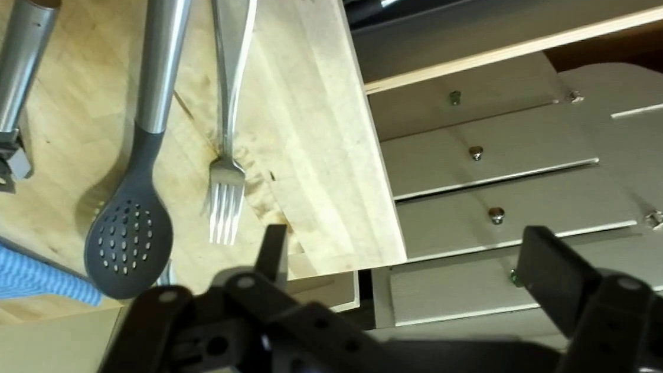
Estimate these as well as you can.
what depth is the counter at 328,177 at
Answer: 34.5 cm
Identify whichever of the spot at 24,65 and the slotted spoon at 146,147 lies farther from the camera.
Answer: The slotted spoon at 146,147
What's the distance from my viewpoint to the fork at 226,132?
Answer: 29.7 cm
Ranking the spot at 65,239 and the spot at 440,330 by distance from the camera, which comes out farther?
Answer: The spot at 440,330
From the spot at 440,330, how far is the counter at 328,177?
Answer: 53.1 cm
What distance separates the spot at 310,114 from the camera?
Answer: 30.1 cm
